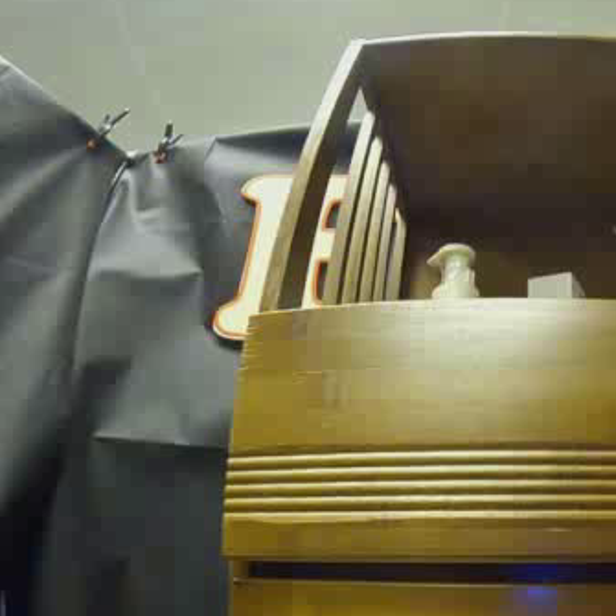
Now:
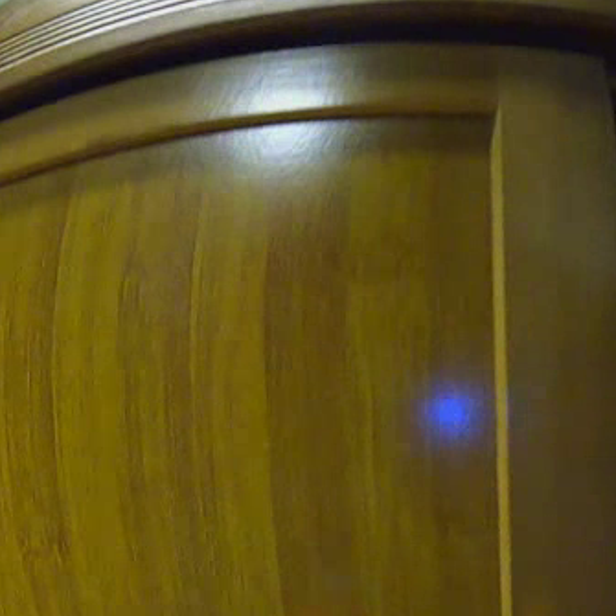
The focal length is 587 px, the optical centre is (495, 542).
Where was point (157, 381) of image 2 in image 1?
out of view
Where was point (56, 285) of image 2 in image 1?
out of view
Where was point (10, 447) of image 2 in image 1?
out of view
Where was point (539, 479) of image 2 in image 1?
out of view
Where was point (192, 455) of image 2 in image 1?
out of view
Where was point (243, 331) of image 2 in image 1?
out of view
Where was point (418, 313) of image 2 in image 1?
out of view
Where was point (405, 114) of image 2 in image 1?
out of view
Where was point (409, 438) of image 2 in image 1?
out of view
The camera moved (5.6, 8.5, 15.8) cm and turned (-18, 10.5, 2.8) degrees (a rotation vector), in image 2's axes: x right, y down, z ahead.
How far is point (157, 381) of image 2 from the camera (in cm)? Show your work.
Same point in image 1: out of view, so can't triangulate
Estimated depth ~ 11.2 cm
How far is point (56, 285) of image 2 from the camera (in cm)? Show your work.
Same point in image 1: out of view, so can't triangulate
Estimated depth ~ 9.7 cm
